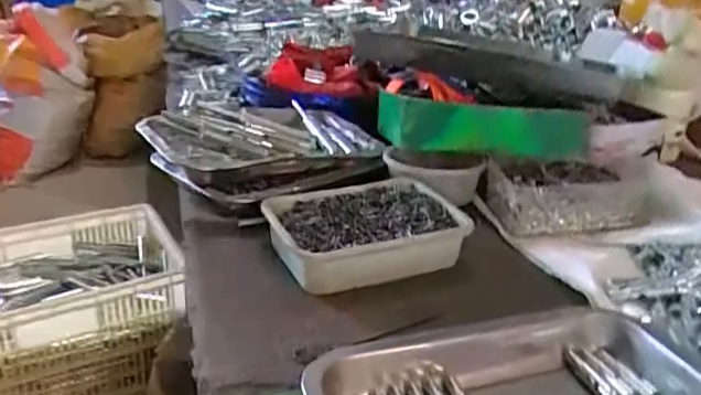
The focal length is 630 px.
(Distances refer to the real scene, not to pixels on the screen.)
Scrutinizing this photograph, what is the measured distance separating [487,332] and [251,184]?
12.05 inches

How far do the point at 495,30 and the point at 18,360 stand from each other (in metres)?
0.956

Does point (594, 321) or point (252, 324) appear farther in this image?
point (252, 324)

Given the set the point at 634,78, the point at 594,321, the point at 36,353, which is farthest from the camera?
the point at 36,353

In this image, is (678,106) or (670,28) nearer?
(678,106)

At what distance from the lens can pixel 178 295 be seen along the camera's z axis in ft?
3.675

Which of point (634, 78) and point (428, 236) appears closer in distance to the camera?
point (428, 236)

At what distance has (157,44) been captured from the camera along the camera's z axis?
4.889 feet

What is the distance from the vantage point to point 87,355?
1083mm

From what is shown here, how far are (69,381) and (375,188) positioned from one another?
0.742m

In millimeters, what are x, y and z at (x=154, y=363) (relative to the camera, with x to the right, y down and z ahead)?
(-348, 295, 1117)

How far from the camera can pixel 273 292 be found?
55.2 cm

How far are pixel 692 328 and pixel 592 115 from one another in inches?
11.31

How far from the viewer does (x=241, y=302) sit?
0.539m

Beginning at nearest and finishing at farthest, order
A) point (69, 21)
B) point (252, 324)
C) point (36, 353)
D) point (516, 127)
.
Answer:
point (252, 324), point (516, 127), point (36, 353), point (69, 21)

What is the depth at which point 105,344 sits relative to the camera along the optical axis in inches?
43.11

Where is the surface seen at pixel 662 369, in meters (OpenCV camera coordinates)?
(0.219, 0.120, 0.440)

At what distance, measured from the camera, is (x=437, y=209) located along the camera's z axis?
0.608 metres

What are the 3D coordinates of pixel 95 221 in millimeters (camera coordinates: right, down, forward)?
(-517, 48, 1272)

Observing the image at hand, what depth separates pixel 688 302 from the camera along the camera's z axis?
0.510 meters

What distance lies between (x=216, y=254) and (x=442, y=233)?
0.696ft

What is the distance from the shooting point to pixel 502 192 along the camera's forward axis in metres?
0.682

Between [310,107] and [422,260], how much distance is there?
0.374 m
